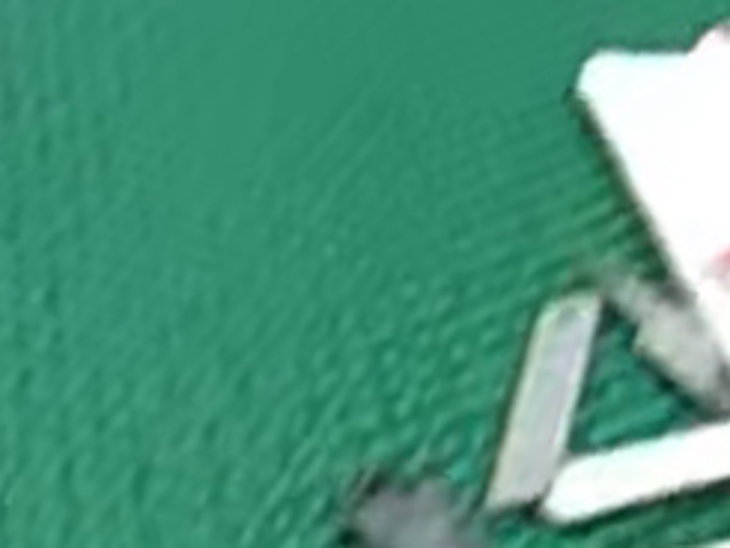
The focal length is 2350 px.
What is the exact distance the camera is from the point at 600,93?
0.795 metres

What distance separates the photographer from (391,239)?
29.34 inches

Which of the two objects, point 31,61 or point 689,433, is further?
point 31,61

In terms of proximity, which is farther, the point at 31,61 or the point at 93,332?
the point at 31,61

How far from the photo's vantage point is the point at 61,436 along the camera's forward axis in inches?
26.04

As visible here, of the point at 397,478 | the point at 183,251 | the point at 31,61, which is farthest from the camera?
the point at 31,61

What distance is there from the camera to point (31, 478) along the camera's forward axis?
645 mm

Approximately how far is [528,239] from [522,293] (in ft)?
0.098

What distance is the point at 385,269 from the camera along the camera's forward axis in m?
0.732

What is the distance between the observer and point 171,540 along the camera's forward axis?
631 mm

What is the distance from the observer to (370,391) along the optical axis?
68.1 cm

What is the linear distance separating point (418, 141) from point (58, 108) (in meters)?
0.123

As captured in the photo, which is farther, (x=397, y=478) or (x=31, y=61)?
(x=31, y=61)

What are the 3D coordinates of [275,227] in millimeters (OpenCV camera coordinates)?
(-28, -15, 750)

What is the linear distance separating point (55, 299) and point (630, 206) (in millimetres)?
183

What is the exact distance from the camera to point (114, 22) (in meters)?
0.850

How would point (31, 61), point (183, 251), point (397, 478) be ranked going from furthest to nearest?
point (31, 61), point (183, 251), point (397, 478)

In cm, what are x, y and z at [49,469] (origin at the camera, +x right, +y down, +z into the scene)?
(-8.7, 5.4, 64.9)

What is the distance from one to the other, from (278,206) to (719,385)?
0.157 meters

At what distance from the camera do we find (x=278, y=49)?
0.842 m

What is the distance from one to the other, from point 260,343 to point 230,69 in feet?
0.519

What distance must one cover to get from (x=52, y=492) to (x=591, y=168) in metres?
0.227

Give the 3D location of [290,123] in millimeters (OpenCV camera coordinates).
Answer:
(-25, -51, 798)
